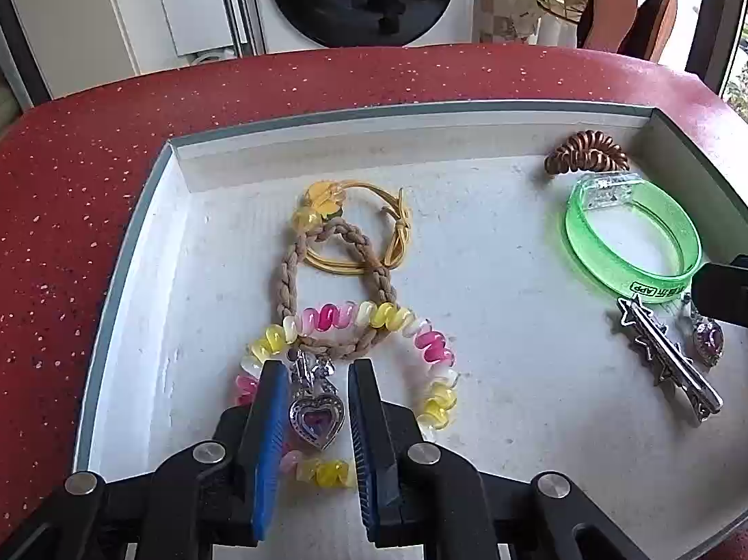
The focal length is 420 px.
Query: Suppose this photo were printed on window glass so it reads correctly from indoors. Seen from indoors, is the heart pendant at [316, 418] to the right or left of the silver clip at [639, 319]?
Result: left
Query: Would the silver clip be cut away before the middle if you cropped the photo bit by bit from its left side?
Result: no
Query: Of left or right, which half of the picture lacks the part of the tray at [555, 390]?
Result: left
